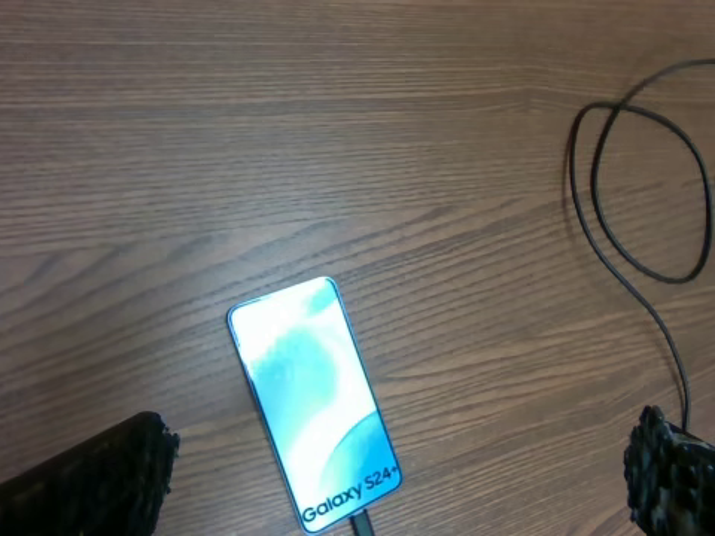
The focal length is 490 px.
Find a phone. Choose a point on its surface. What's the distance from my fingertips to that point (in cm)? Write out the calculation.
Where the fingertips would meet: pixel (401, 440), depth ≈ 9.5 cm
Phone: pixel (291, 328), depth ≈ 32.4 cm
Ahead = object depth - fingertip depth = 32.4 - 9.5 = 22.9 cm
Right of the fingertips ≈ -7.6 cm
Down from the fingertips ≈ 0.6 cm
Distance = √(ahead² + right² + down²) = √(22.9² + (-7.6)² + 0.6²) = 24.1 cm
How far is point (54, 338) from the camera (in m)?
0.278
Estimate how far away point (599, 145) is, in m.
0.475
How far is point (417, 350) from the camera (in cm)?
36.8
